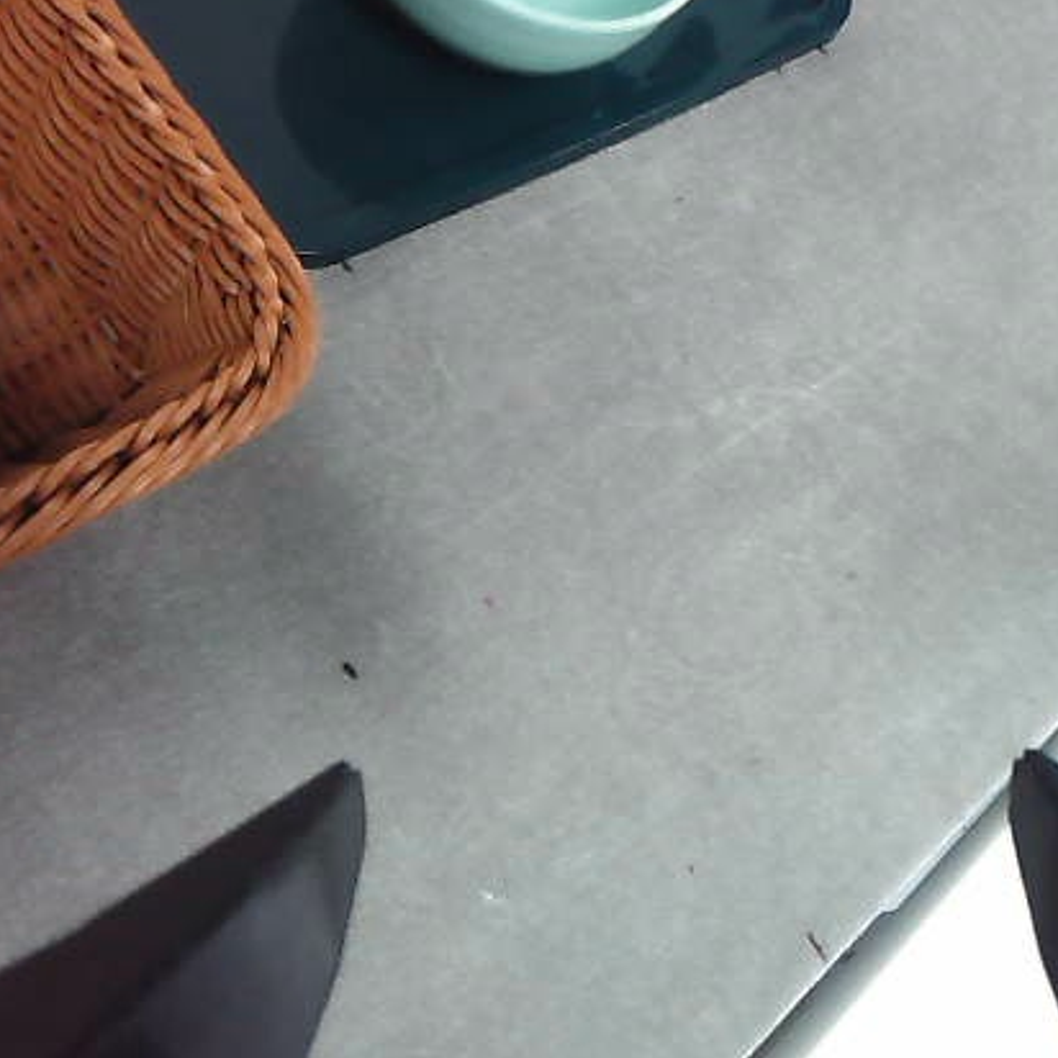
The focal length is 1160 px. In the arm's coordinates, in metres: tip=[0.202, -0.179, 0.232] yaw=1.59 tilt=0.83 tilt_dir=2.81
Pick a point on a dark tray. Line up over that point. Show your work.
Dark tray: at (368, 134)
Where the gripper would land: (412, 922)
Gap right in the picture ~ -0.038 m
Gap up in the picture ~ 0.229 m
Picture right, in the arm's axes = (cos(yaw), sin(yaw)) = (cos(1.59), sin(1.59)) = (-0.019, 1.000)
Picture up, in the arm's axes = (-sin(yaw), cos(yaw)) = (-1.000, -0.019)
Move = gap right * picture right + gap up * picture up = -0.038 * (-0.019, 1.000) + 0.229 * (-1.000, -0.019) = (-0.228, -0.042) m
Target = tip + move = (0.202, -0.179) + (-0.228, -0.042) = (-0.026, -0.221) m
Distance to move = sqrt((-0.228)**2 + (-0.042)**2) = 0.232 m
Lined up to begin with (within 0.02 m)? 0.232 >= 0.02, so no
